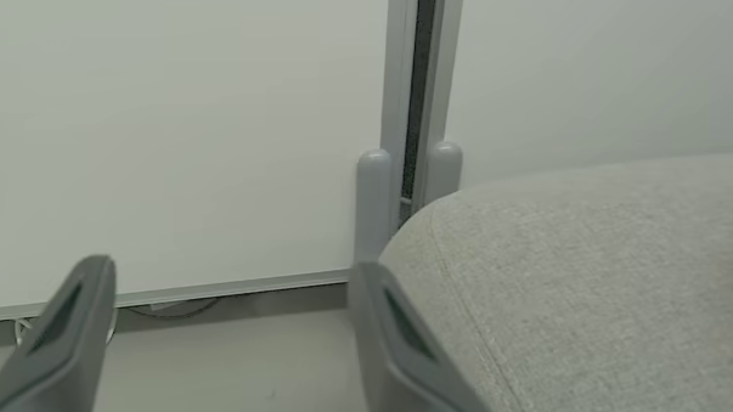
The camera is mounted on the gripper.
1. Report the depth value at the point at (620, 407). Reply in plain English.
Seen from the camera, the point at (620, 407) lies at a depth of 23.7 cm.
2. How far off is the point at (336, 131) from the point at (729, 106)? Reply in plain English.
Measured point to point, the point at (729, 106) and the point at (336, 131) are 46.0 cm apart.
3. I want to know how far the point at (224, 260) is from the point at (620, 407). Reply in plain English.
The straight-line distance between the point at (224, 260) and the point at (620, 407) is 53.8 cm.
4. Where along the depth axis is the point at (336, 131), counting from the camera? Reply in plain English.
The camera is separated from the point at (336, 131) by 66.1 cm.
5. how far away is the point at (255, 315) from the point at (343, 75)
Reply in plain English.
The Euclidean distance from the point at (343, 75) to the point at (255, 315) measures 34.7 cm.
